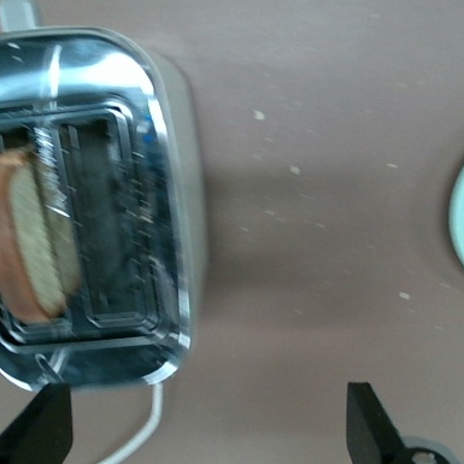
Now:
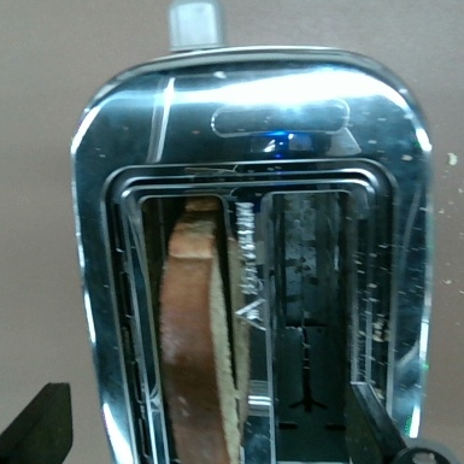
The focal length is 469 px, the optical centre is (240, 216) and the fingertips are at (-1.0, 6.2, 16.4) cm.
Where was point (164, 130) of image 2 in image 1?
out of view
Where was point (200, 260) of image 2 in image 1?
[9, 164]
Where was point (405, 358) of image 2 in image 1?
[162, 230]
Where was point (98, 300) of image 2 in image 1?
out of view
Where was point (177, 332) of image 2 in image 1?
out of view
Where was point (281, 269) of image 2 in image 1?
[78, 176]
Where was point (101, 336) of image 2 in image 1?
out of view
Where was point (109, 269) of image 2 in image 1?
out of view
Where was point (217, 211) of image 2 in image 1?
[28, 138]
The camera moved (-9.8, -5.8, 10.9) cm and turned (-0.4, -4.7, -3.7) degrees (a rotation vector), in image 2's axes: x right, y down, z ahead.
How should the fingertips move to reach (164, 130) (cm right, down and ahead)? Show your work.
In image 1: out of view, so can't triangulate
Estimated depth ~ 18.3 cm
Right of the camera = (x - centre x) * depth / focal length = (164 - 240) * 18.3 / 469 = -3.0 cm
Down from the camera = (y - centre y) * depth / focal length = (130 - 216) * 18.3 / 469 = -3.4 cm
Offset = (right, down, depth) - fingertips = (-3.0, -3.4, 18.3) - (-1.0, 6.2, 16.4) = (-2.0, -9.6, 1.9) cm
Between the fingers? no
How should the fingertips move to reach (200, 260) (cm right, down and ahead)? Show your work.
In image 1: (9, 164)
Lens distortion: small
With the camera's turn undone = (9, 164) rotated by (0.4, 4.7, 3.7) degrees = (59, 150)
Shift in x = 59 - 200 = -141 px
Pixels from centre = 59 - 240 = -181 px
Depth = (focal length * move right - pixels from centre * move ahead) / shift = (469 * (-9.8) - (-181) * 10.9) / (-141) = (-4596.2 - (-1972.9)) / (-141) = -2623.3 / (-141) = 18.6 cm
Right of the camera = (x - centre x) * depth / focal length = (200 - 240) * 18.6 / 469 = -1.6 cm
Down from the camera = (y - centre y) * depth / focal length = (260 - 216) * 18.6 / 469 = 1.7 cm
Offset = (right, down, depth) - fingertips = (-1.6, 1.7, 18.6) - (-1.0, 6.2, 16.4) = (-0.6, -4.5, 2.2) cm
Between the fingers? no
